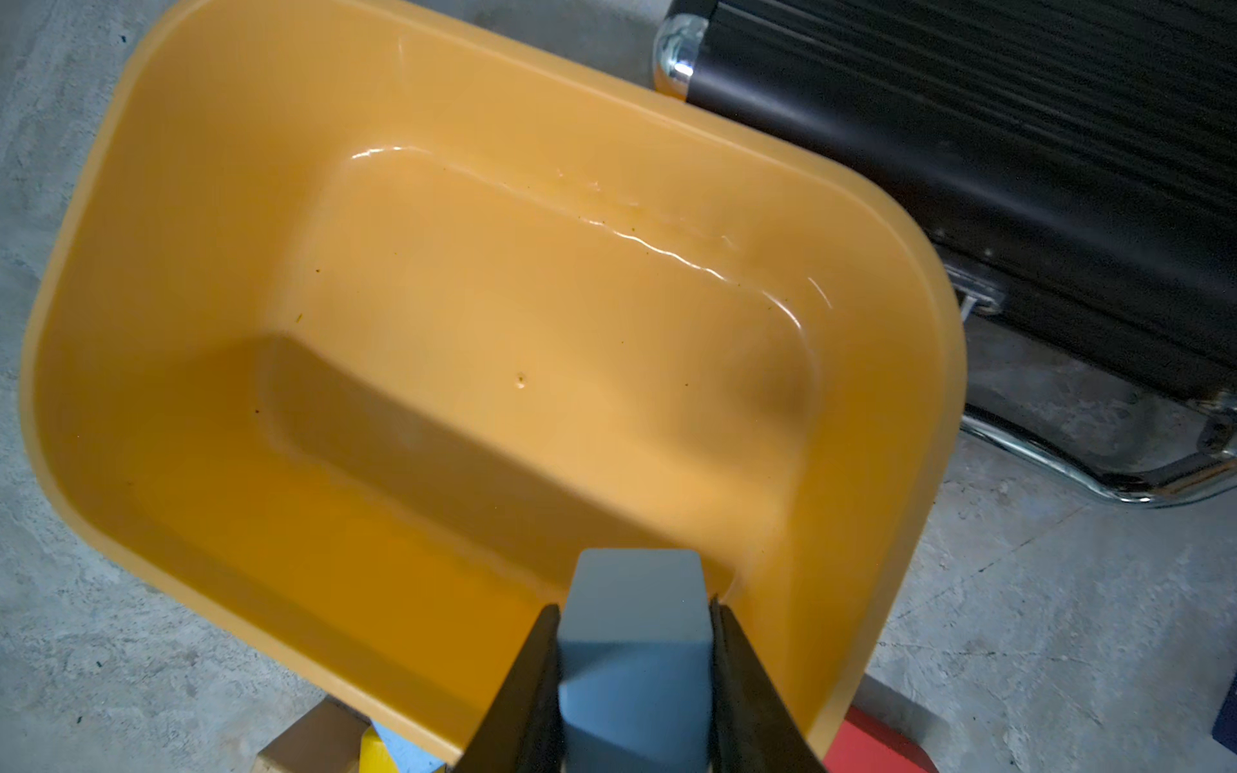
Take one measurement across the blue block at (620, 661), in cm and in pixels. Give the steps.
True span ≈ 2.6 cm
Opposite edges: (560, 661), (710, 661)
Apparent span = 710 - 560 = 150 px
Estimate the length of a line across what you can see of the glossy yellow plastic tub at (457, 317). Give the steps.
True span ≈ 16.2 cm
Opposite edges: (363, 710), (607, 77)
Apparent span = sqrt((607 - 363)^2 + (710 - 77)^2) = 678 px
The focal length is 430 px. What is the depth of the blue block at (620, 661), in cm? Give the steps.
Depth = focal length * true span / apparent span = 430 * 2.6 / 150 = 7.5 cm
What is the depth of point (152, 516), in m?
0.130
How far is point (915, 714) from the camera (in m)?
0.158
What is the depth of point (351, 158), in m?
0.180
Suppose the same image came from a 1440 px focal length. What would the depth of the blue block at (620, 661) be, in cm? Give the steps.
Depth = focal length * true span / apparent span = 1440 * 2.6 / 150 = 25.0 cm
